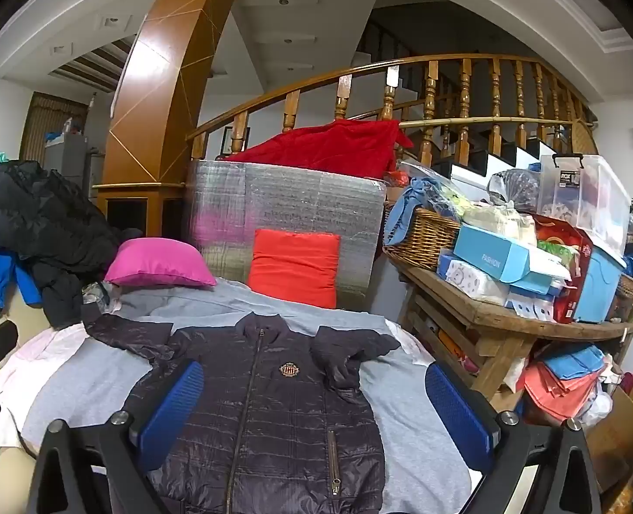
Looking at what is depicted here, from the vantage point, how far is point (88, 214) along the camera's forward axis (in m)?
0.733

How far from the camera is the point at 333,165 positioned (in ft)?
4.103

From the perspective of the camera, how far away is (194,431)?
1.195 ft

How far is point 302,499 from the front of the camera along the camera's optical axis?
11.05 inches

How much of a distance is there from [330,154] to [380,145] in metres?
0.255

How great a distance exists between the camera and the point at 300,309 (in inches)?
38.78

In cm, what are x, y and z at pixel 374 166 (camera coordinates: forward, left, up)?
(123.3, -28.1, 44.6)

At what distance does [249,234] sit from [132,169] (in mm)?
691

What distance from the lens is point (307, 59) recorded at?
10.081 ft

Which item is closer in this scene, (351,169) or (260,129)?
(351,169)

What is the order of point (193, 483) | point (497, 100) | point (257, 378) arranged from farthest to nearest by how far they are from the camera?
point (497, 100)
point (257, 378)
point (193, 483)

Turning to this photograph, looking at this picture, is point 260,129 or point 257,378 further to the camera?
point 260,129

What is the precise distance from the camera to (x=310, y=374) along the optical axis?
23.61 inches

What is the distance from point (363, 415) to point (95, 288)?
952 millimetres

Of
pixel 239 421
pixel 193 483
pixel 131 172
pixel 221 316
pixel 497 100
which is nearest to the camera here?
pixel 193 483

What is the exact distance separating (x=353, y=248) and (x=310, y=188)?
0.364 metres

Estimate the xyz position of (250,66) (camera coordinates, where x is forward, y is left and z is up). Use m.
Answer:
(3.006, 0.905, 2.741)

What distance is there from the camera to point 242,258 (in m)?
1.349

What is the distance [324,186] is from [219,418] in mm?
1078

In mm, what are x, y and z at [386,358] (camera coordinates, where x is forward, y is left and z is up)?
(710, -202, -288)

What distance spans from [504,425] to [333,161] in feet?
4.267

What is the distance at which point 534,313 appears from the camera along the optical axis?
606mm

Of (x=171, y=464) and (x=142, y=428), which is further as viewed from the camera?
(x=171, y=464)
